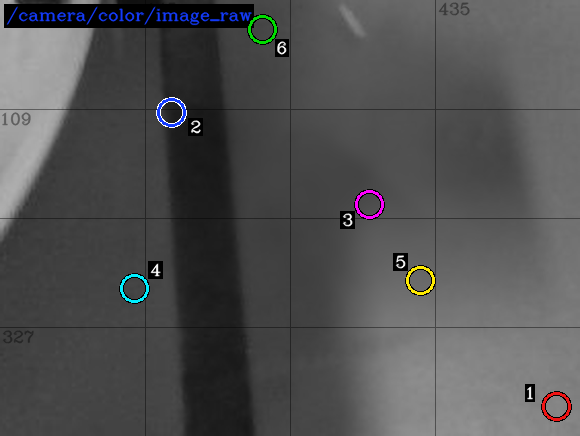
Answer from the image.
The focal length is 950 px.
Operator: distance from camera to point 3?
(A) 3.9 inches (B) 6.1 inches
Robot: B
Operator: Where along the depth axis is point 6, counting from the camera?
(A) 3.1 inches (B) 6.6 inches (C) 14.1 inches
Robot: B
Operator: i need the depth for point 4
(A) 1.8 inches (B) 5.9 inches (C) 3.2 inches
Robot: B
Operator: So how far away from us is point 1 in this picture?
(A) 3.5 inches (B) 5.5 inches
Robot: B
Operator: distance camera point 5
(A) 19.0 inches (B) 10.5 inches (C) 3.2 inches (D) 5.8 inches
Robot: D
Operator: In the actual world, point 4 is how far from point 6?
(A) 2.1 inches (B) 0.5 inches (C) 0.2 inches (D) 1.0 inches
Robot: A
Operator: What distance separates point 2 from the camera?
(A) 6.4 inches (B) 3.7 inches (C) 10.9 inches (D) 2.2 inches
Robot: A
